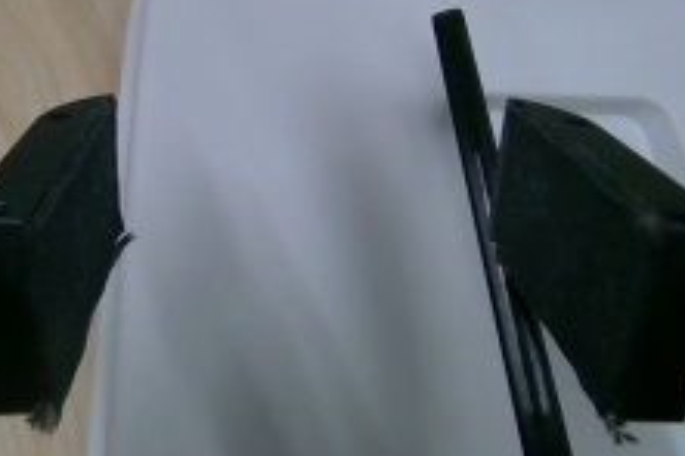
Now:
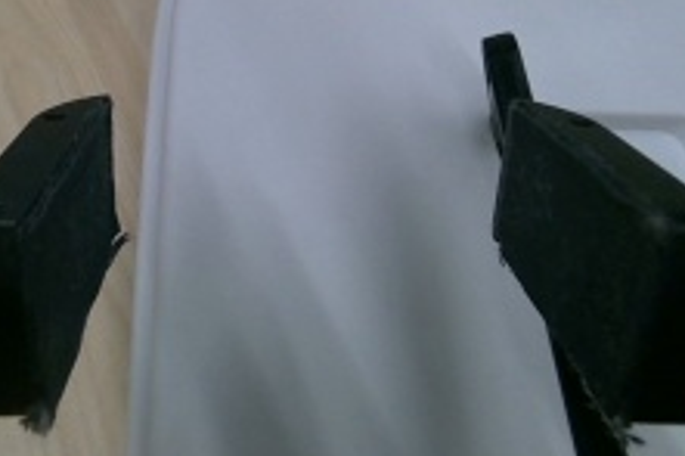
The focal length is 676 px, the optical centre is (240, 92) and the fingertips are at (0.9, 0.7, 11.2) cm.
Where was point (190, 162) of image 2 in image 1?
[158, 145]
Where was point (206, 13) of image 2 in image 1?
[177, 4]
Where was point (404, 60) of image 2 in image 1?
[369, 48]
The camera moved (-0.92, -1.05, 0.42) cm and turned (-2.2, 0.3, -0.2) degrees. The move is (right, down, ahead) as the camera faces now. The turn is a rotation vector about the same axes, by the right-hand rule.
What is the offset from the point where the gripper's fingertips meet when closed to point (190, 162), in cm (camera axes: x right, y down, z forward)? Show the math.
In image 1: (158, 145)
Lens distortion: small
Corrected for the turn = (158, 145) rotated by (2.2, -0.3, 0.2) degrees = (154, 119)
Shift in y = 119 - 162 = -43 px
Pixels from centre = 119 - 92 = 27 px
Depth = (focal length * move down - pixels from centre * move ahead) / shift = (676 * (-1.05) - 27 * 0.42) / (-43) = (-709.8 - 11.34) / (-43) = -721.14 / (-43) = 16.8 cm
Right of the camera = (x - centre x) * depth / focal length = (190 - 240) * 16.8 / 676 = -1.2 cm
Down from the camera = (y - centre y) * depth / focal length = (162 - 92) * 16.8 / 676 = 1.7 cm
From the fingertips = (right, down, depth) - fingertips = (-1.2, 1.7, 16.8) - (0.9, 0.7, 11.2) = (-2.1, 1.0, 5.6) cm
Between the fingers? no
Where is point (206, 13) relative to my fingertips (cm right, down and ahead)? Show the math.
In image 1: (177, 4)
Lens distortion: small
Corrected for the turn = (177, 4) rotated by (2.2, -0.3, 0.2) degrees = (173, -23)
Shift in y = -23 - 13 = -36 px
Pixels from centre = -23 - 92 = -115 px
Depth = (focal length * move down - pixels from centre * move ahead) / shift = (676 * (-1.05) - (-115) * 0.42) / (-36) = (-709.8 - (-48.3)) / (-36) = -661.5 / (-36) = 18.4 cm
Right of the camera = (x - centre x) * depth / focal length = (206 - 240) * 18.4 / 676 = -0.9 cm
Down from the camera = (y - centre y) * depth / focal length = (13 - 92) * 18.4 / 676 = -2.2 cm
From the fingertips = (right, down, depth) - fingertips = (-0.9, -2.2, 18.4) - (0.9, 0.7, 11.2) = (-1.8, -2.9, 7.2) cm
Between the fingers? no
